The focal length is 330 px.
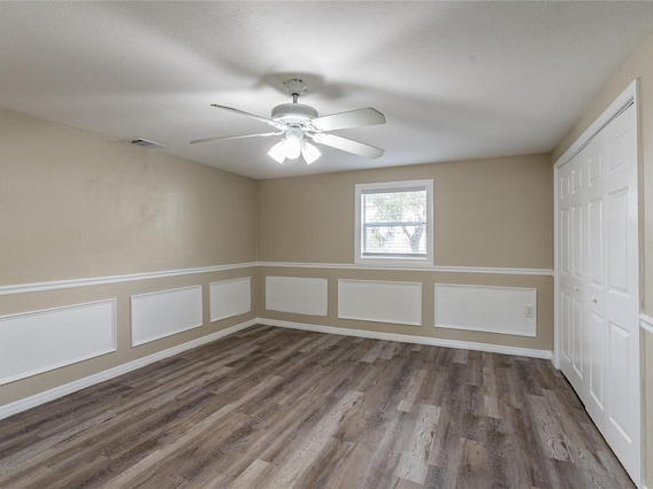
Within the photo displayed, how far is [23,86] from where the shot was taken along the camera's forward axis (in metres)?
2.12

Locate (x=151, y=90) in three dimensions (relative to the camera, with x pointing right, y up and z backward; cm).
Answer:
(-115, 102, -218)

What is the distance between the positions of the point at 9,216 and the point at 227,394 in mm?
2222

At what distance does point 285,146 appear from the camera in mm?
2208

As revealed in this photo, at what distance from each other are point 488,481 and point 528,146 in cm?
313

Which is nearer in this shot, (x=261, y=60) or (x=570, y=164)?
(x=261, y=60)

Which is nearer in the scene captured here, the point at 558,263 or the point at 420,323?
the point at 558,263

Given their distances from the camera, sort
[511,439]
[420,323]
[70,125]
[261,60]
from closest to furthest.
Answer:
[261,60] < [511,439] < [70,125] < [420,323]

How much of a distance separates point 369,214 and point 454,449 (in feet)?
10.2

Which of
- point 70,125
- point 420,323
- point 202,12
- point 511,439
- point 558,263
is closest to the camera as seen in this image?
point 202,12

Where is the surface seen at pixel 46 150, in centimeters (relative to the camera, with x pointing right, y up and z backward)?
(-234, 78, -276)

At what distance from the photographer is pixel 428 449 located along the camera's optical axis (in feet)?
7.09

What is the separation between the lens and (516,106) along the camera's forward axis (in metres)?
2.49

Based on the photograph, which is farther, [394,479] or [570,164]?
[570,164]

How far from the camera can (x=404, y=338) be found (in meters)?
4.44

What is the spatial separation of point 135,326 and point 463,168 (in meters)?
4.18

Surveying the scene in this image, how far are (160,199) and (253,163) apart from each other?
1183 millimetres

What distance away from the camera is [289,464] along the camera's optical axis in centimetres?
200

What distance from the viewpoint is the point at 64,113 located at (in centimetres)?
256

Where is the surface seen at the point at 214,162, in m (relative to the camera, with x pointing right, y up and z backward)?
(-1.41, 1.04, -4.19)

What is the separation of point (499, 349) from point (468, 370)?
31.4 inches

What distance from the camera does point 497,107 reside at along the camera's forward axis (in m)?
2.51

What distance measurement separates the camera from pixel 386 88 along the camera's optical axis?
220cm
